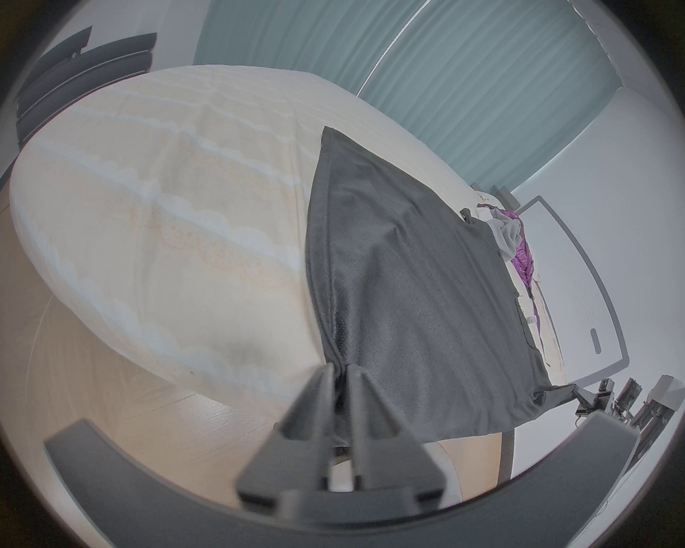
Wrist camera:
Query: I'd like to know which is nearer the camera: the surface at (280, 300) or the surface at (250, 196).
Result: The surface at (280, 300)
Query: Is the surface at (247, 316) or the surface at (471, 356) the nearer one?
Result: The surface at (247, 316)
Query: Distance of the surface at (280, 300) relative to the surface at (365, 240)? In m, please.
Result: ~0.08m
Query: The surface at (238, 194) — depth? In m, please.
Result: ~0.12m
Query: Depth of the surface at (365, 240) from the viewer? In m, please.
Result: ~0.15m
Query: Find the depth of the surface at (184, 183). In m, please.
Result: ~0.10m
